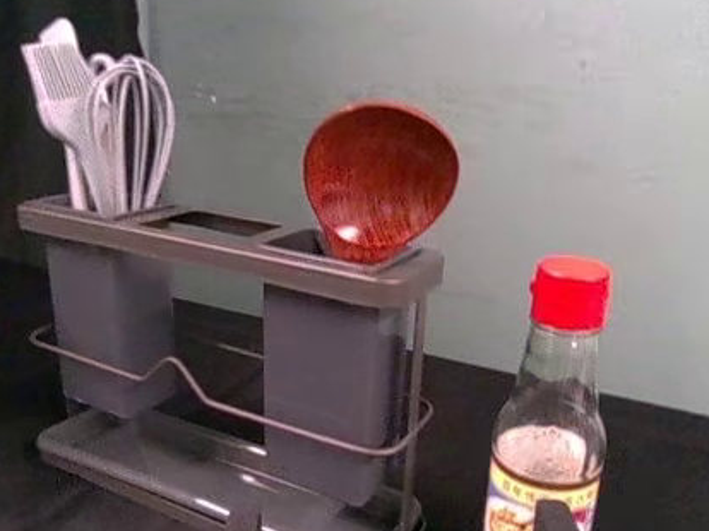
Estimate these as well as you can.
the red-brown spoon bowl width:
6.4 centimeters
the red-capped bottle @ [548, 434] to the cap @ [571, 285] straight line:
6.0 centimeters
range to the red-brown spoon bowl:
27.3 centimeters
